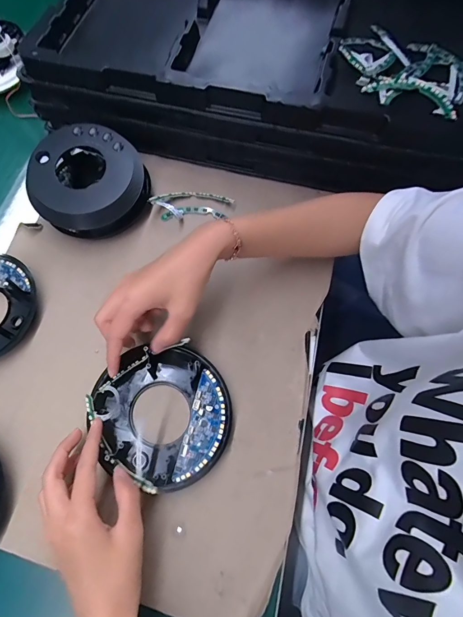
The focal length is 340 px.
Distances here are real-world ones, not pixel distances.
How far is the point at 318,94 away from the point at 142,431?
1.228 feet

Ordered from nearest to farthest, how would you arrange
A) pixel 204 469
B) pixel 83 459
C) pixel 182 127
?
pixel 83 459 < pixel 204 469 < pixel 182 127

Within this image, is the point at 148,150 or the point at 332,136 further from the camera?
the point at 148,150

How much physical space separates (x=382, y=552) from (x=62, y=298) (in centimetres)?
36.1

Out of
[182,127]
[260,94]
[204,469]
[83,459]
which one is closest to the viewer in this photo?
[83,459]

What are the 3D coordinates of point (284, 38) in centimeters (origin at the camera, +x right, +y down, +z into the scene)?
(5.7, -31.7, 42.4)

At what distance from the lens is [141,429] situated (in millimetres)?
322

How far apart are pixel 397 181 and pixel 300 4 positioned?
265mm

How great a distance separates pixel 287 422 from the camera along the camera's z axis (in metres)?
0.33

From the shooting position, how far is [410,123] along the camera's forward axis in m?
0.36

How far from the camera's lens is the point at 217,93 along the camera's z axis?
1.188 ft

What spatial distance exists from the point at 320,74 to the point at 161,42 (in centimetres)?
18.9

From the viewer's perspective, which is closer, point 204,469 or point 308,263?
point 204,469

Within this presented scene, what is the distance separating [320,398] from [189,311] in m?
0.22

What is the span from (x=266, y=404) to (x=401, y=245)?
0.18 meters

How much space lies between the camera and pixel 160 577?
0.27 meters

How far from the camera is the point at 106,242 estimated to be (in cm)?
38.7

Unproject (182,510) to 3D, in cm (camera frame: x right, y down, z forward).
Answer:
(-4.5, 17.8, 29.0)

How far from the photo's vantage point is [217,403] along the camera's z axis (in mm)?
315

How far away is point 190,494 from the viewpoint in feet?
0.97

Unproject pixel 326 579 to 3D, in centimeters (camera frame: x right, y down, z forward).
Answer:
(8.3, 24.9, 31.8)

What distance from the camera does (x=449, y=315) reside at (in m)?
0.29

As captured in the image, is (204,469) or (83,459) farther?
(204,469)
